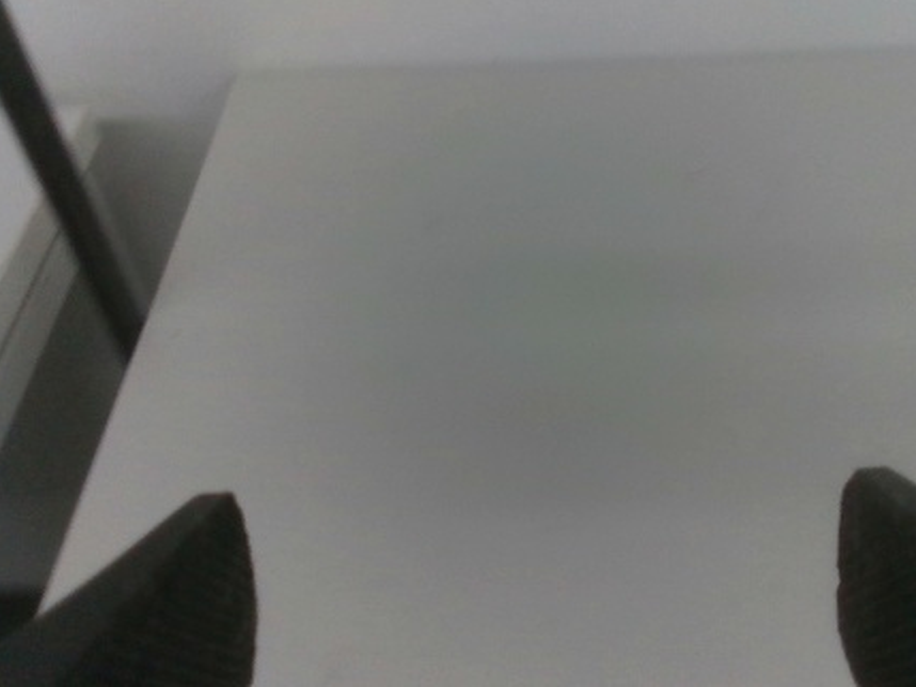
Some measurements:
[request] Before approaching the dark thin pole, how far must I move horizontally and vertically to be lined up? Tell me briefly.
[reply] That's 0.202 m left and 0.005 m up.
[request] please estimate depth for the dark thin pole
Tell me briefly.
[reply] Roughly 0.386 m.
